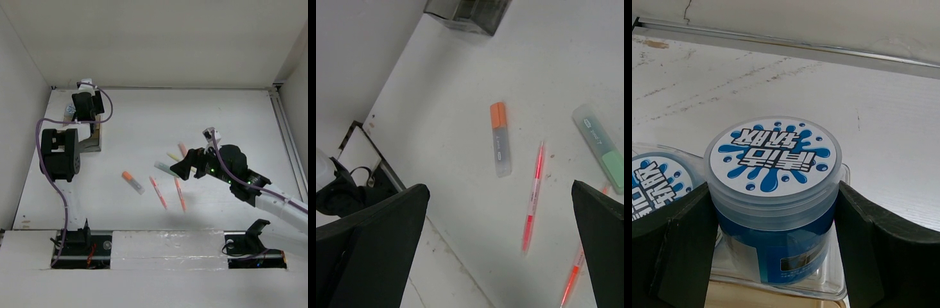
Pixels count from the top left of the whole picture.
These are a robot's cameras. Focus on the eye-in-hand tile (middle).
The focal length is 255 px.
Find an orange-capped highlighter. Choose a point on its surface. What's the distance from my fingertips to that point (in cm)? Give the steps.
Where the fingertips would meet: at (499, 188), depth ≈ 14.9 cm
Orange-capped highlighter: at (501, 138), depth ≈ 38.2 cm
Forward = object depth − fingertip depth = 38.2 − 14.9 = 23.3 cm
Right of the fingertips ≈ -0.6 cm
Down from the fingertips ≈ -4.5 cm
Total distance = √(forward² + right² + down²) = √(23.3² + (-0.6)² + (-4.5)²) = 23.7 cm
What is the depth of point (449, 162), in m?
0.445
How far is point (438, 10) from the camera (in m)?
0.519
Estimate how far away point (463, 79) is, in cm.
48.1
